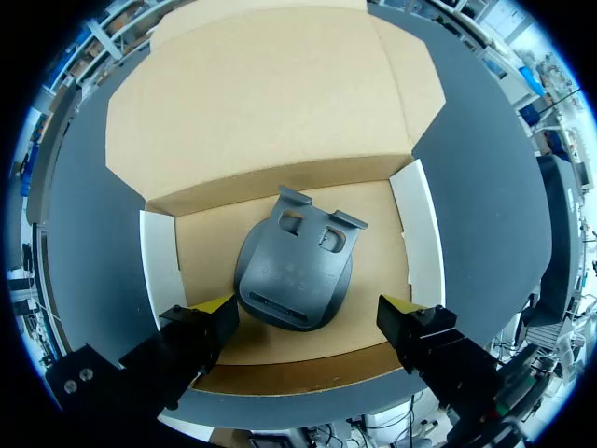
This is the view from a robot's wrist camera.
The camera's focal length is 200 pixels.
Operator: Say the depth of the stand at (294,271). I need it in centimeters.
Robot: Approx. 13.3 cm.
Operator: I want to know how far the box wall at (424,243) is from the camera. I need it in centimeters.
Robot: Approx. 12.6 cm.
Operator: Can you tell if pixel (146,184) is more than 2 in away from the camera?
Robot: Yes.
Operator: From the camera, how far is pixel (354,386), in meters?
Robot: Approx. 0.140 m.
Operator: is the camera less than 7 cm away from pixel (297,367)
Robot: No.
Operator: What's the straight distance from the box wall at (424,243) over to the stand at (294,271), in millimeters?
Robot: Approx. 97 mm.
